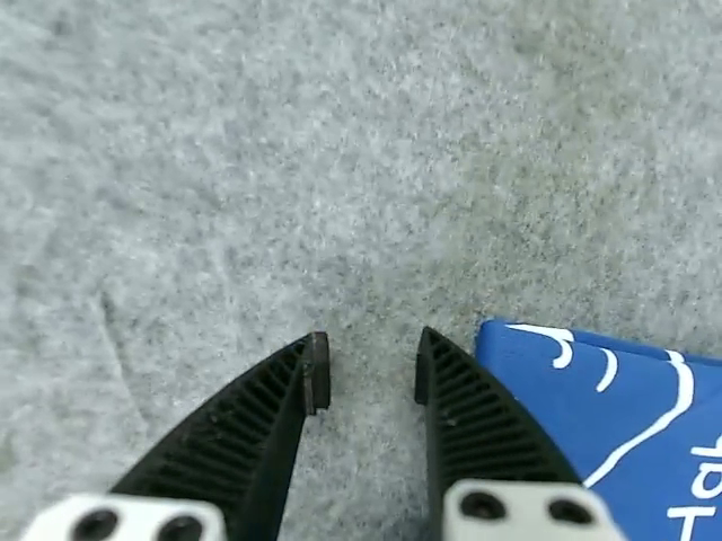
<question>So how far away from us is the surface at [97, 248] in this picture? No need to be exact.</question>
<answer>Around 13 cm.</answer>
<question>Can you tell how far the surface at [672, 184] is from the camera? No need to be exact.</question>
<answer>Its depth is about 15 cm.</answer>
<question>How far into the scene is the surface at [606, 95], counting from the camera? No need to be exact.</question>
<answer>I'd estimate 15 cm.</answer>
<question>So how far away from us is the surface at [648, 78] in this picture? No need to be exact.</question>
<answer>Roughly 15 cm from the viewpoint.</answer>
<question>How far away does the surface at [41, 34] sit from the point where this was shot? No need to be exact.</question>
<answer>About 12 cm from the camera.</answer>
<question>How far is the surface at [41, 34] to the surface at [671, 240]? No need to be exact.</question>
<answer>That's roughly 18 cm.</answer>
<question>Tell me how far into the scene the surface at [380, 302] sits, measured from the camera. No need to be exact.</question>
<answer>It's about 14 cm away.</answer>
